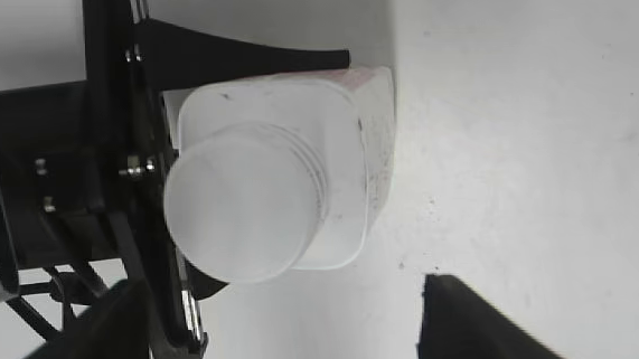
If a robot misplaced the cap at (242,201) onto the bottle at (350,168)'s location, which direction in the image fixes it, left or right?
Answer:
left
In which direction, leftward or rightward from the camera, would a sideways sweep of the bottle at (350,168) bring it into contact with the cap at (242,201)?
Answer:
leftward
